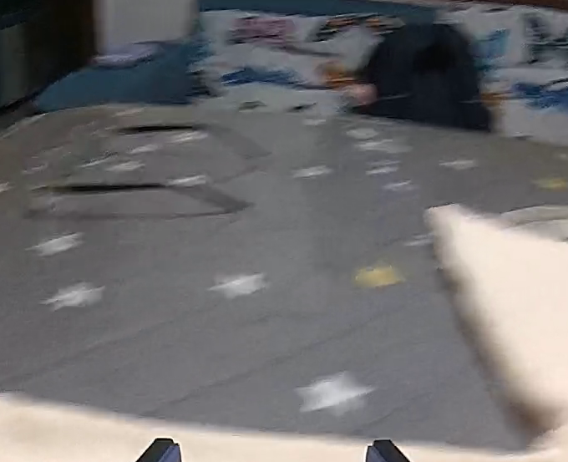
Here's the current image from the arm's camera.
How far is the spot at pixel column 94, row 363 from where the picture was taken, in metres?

It's roughly 0.264 metres from the lens.

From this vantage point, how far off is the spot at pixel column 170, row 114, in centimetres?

Maybe 63.9 centimetres.

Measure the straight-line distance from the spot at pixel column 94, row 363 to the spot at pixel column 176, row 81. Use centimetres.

Around 147.2 centimetres.

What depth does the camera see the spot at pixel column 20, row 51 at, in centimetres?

Roughly 322.5 centimetres.

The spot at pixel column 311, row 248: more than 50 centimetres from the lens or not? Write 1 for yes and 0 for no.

0

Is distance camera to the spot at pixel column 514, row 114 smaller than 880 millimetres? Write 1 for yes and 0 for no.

0

